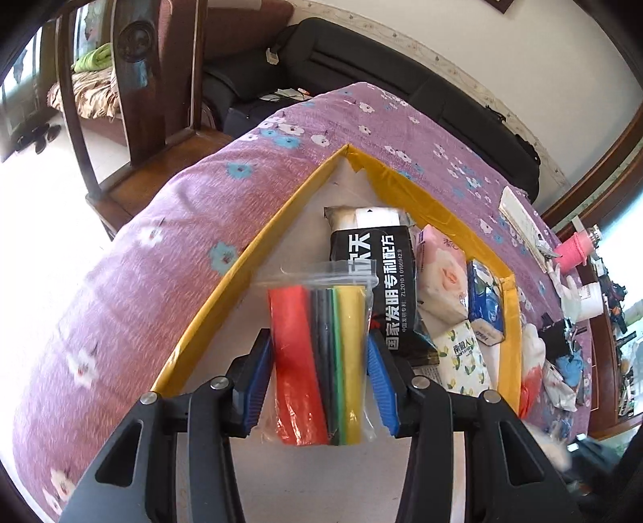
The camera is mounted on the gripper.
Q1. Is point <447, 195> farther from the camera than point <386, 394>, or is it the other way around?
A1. Point <447, 195>

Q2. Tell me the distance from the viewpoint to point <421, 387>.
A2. 7.1 cm

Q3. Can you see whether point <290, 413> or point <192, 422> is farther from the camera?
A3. Point <290, 413>

